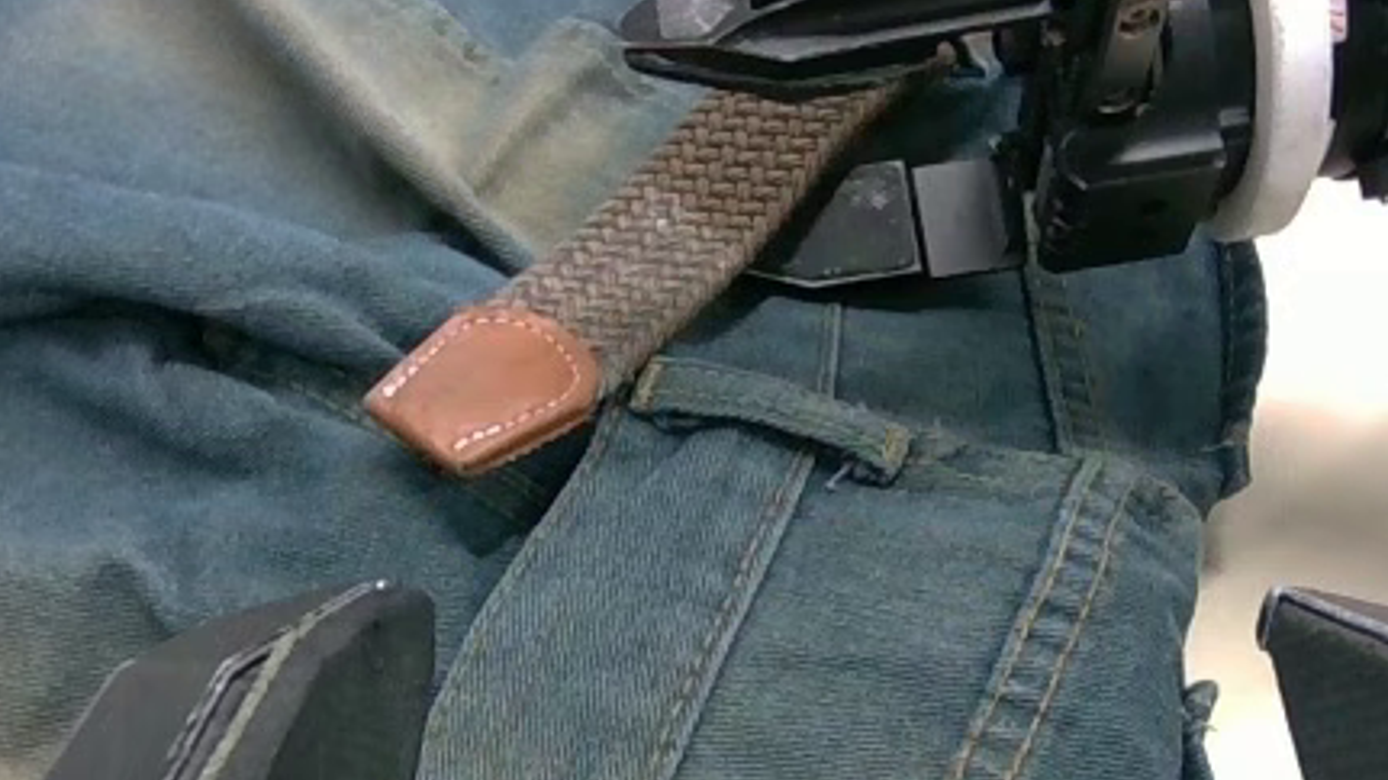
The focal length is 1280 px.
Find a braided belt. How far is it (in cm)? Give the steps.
Position in the image: (690, 240)
Opposite edges: (604, 205), (698, 315)
Span in pixels = √((698 − 604)² + (315 − 205)²) = 145 px
Physical span ≈ 3.1 cm
Depth = focal length × physical span / span in pixels = 1280 × 3.1 / 145 = 27.4 cm
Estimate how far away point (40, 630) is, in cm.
22.5
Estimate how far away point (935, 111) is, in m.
0.303
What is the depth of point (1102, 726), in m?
0.238
